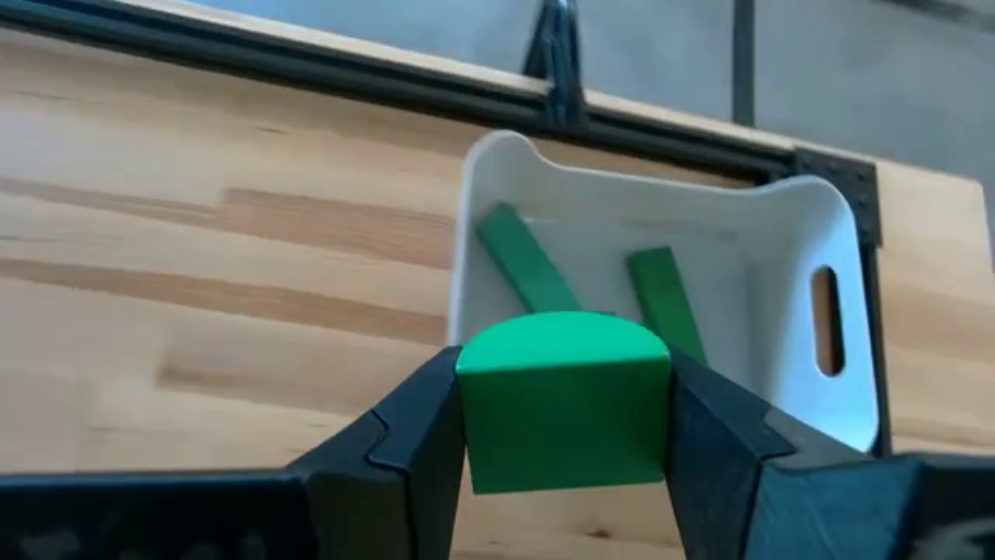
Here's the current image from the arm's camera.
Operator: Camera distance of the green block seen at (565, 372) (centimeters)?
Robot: 8.6 cm
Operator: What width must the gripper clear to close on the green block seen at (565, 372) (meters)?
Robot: 0.036 m
